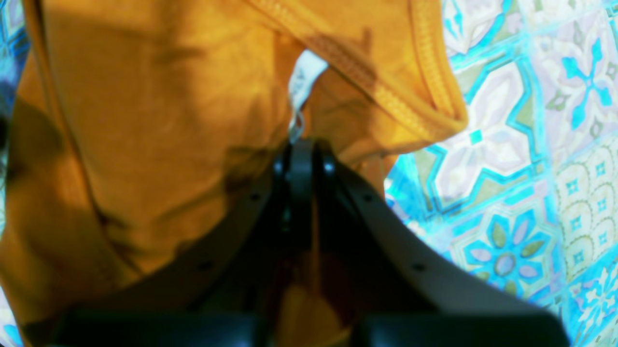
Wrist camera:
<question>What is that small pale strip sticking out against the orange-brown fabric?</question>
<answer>It looks like a white fabric label.</answer>
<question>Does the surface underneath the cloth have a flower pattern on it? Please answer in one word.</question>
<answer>Yes</answer>
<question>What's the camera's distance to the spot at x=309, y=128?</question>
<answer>12.6 centimetres.</answer>
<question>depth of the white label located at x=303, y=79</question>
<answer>12.1 centimetres.</answer>
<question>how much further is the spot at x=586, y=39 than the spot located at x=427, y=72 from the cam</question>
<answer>3.2 centimetres.</answer>
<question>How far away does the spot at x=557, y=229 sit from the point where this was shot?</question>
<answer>17.9 centimetres.</answer>
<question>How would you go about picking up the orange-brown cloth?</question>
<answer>Pinch a fold and lift gently.</answer>
